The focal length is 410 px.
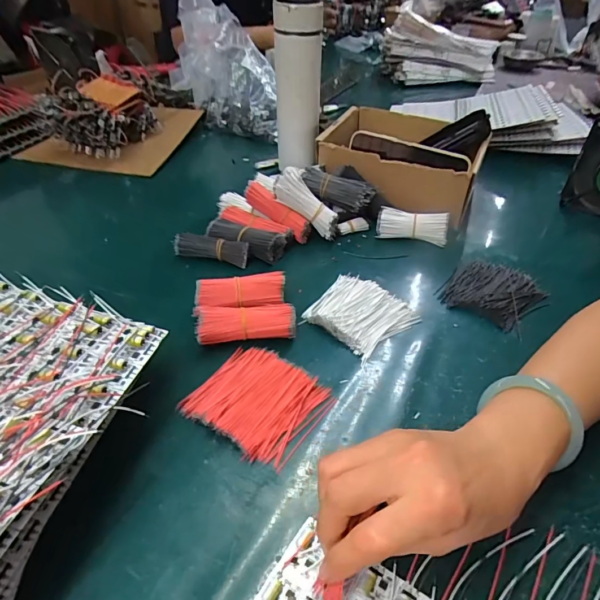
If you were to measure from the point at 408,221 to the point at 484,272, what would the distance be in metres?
0.12

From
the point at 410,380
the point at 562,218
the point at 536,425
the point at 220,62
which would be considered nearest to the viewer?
the point at 536,425

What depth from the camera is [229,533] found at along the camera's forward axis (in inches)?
10.45

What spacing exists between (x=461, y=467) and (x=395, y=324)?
0.21 meters

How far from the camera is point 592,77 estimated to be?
1.26 meters

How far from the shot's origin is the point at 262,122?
2.532ft

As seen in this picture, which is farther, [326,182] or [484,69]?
[484,69]

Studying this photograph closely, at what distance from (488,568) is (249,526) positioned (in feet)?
0.51

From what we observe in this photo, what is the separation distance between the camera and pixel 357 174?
1.795 ft

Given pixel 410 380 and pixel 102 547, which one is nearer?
pixel 102 547

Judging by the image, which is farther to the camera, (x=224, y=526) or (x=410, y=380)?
(x=410, y=380)

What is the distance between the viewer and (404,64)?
3.579 feet

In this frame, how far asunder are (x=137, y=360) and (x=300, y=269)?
242 mm

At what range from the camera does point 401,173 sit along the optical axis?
53.2 centimetres

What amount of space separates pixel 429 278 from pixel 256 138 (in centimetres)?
47.8

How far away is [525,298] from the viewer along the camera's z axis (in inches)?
17.06

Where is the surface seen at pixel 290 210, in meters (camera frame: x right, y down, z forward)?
(-0.011, -0.110, 0.509)

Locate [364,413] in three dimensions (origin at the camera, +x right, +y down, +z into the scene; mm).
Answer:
(54, 96, 336)

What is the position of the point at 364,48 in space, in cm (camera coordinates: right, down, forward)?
(23.9, -91.5, 150.9)

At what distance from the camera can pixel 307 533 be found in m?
0.26

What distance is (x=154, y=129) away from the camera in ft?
2.53

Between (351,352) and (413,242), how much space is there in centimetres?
21.0

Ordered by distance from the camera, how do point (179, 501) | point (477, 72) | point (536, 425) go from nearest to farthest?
point (536, 425) < point (179, 501) < point (477, 72)
